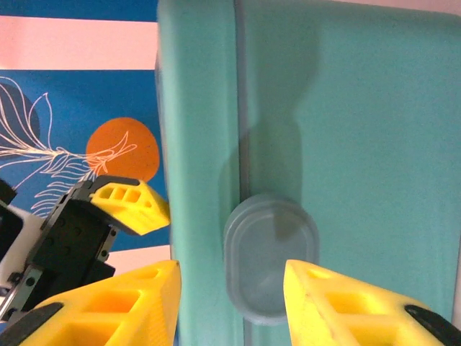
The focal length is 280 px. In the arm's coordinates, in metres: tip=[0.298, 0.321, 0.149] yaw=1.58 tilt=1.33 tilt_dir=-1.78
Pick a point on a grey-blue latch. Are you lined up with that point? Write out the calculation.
Grey-blue latch: at (270, 252)
Going straight down, the gripper lands at: (318, 261)
Gap right in the image: about -0.006 m
Gap up in the image: about 0.003 m
Image right, in the arm's axes = (cos(yaw), sin(yaw)) = (cos(1.58), sin(1.58)) = (-0.009, 1.000)
Image up, in the arm's axes = (-sin(yaw), cos(yaw)) = (-1.000, -0.009)
Move = gap right * image right + gap up * image up = -0.006 * (-0.009, 1.000) + 0.003 * (-1.000, -0.009) = (-0.003, -0.006) m
New position = tip + move = (0.298, 0.321) + (-0.003, -0.006) = (0.295, 0.315) m
Distance to move = sqrt((-0.003)^2 + (-0.006)^2) = 0.007 m
Lined up (within 0.02 m)? 0.007 < 0.02, so yes
